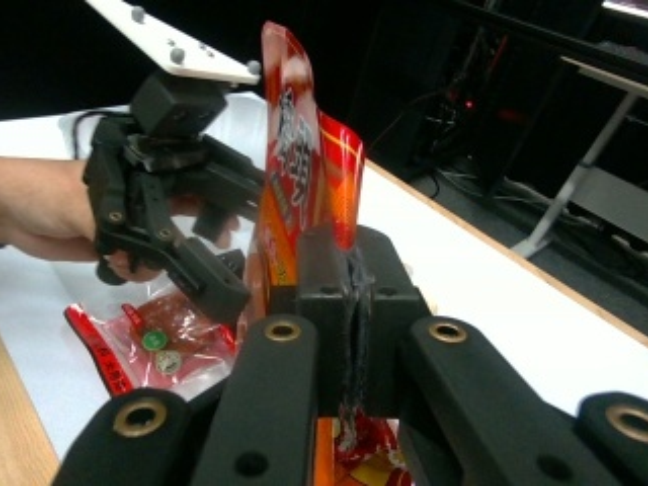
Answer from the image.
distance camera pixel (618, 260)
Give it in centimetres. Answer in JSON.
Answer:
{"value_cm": 191.3}
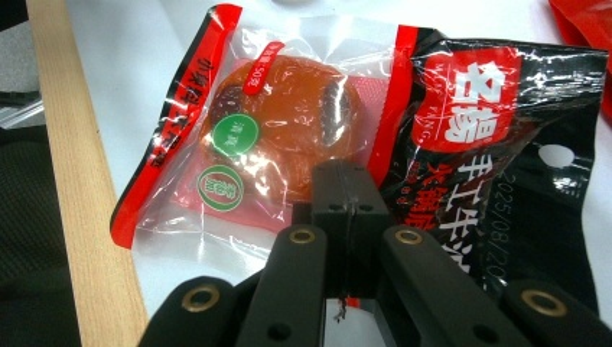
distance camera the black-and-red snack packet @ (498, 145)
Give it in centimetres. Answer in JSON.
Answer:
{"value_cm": 10.7}
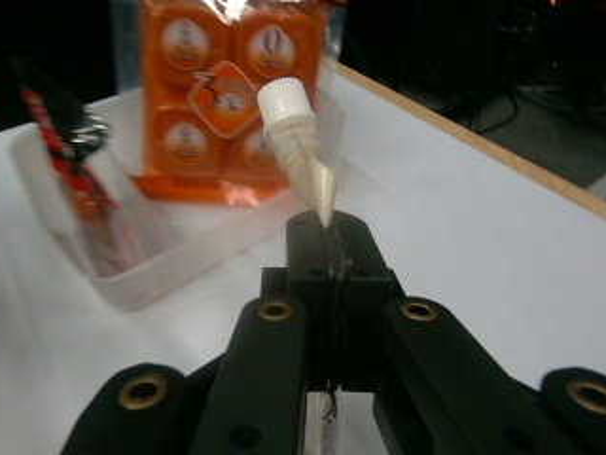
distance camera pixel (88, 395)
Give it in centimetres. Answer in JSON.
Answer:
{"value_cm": 25.8}
